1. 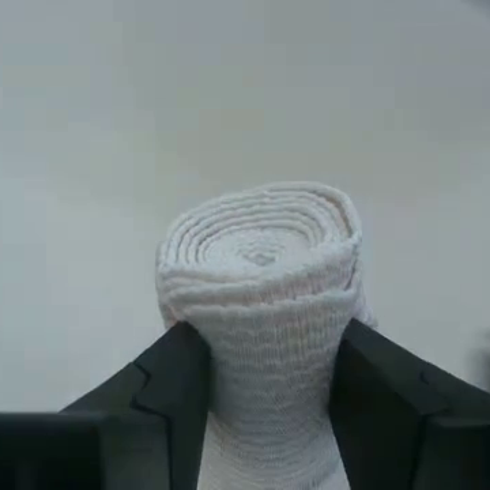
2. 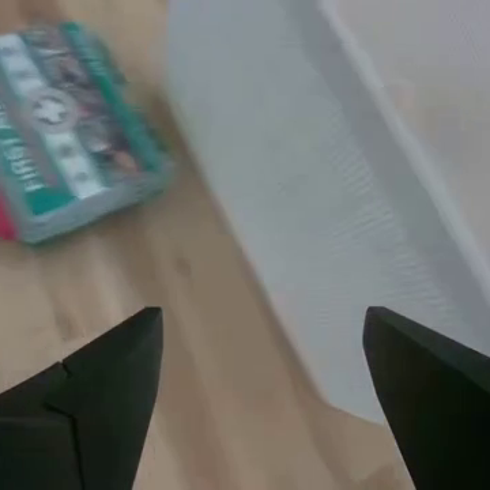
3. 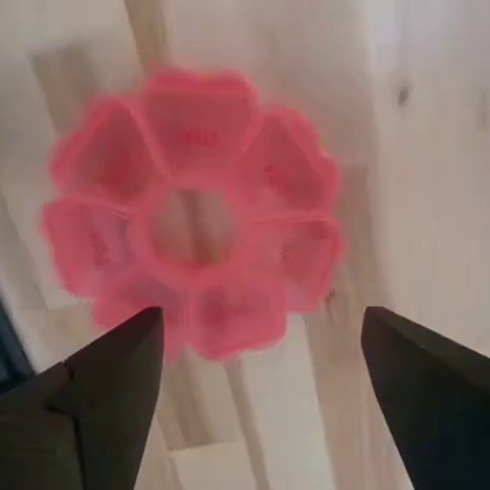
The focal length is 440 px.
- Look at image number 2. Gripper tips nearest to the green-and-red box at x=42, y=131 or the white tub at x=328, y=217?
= white tub
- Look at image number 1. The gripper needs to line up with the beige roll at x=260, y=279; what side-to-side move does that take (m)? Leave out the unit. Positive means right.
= -0.003
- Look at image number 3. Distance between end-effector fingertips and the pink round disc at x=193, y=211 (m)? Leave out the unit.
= 0.098
